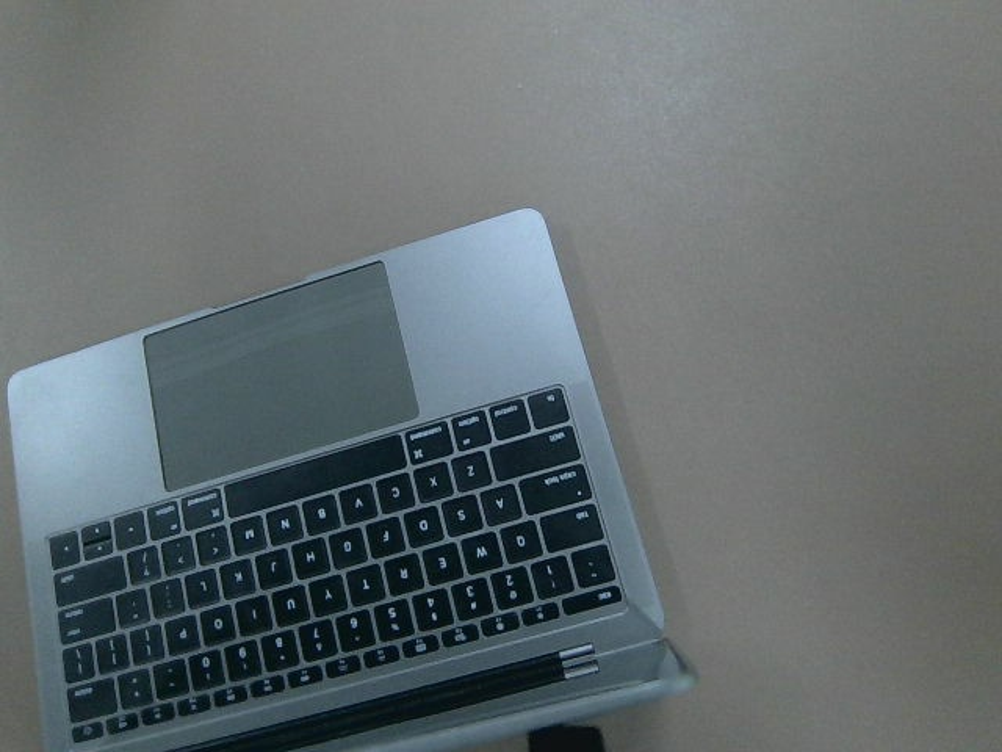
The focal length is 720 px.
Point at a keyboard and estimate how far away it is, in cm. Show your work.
Pixel: (440, 536)
Edge pixels: (61, 641), (592, 496)
Size in the image = √((592 - 61)² + (641 - 496)²) = 550 px
Physical size ≈ 27.3 cm
Distance = focal length · physical size / size in the image = 720 · 27.3 / 550 = 35.7 cm
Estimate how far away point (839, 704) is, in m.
0.306
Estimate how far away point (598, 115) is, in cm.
37.7
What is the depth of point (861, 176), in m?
0.349
